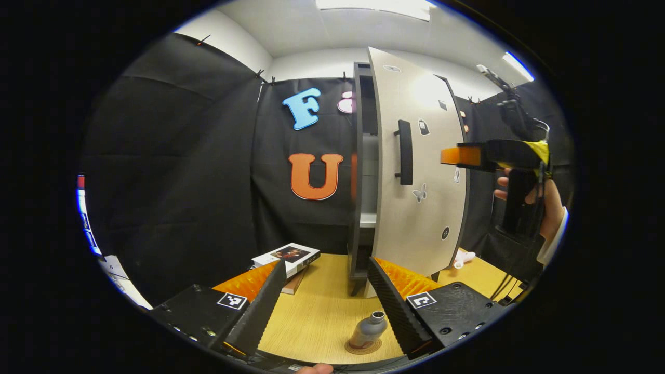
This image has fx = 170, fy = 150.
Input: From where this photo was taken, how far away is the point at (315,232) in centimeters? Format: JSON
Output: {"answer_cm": 91}
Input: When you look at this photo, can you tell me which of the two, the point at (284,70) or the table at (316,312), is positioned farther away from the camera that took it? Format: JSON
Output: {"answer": "point at (284,70)"}
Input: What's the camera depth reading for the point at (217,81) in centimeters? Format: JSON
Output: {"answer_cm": 57}
